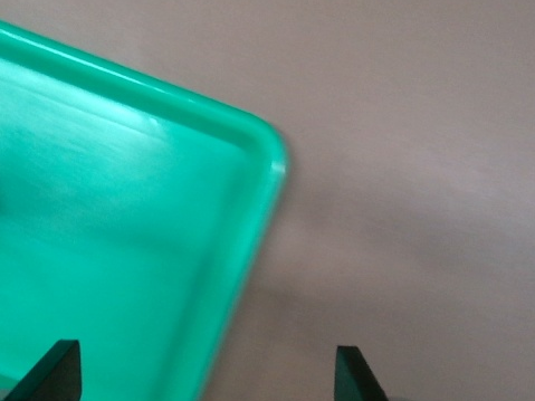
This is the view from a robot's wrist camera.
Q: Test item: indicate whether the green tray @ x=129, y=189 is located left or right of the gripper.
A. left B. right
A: A
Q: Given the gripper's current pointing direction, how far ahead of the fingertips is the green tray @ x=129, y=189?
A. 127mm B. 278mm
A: A
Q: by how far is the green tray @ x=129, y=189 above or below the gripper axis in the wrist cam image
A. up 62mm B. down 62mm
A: A
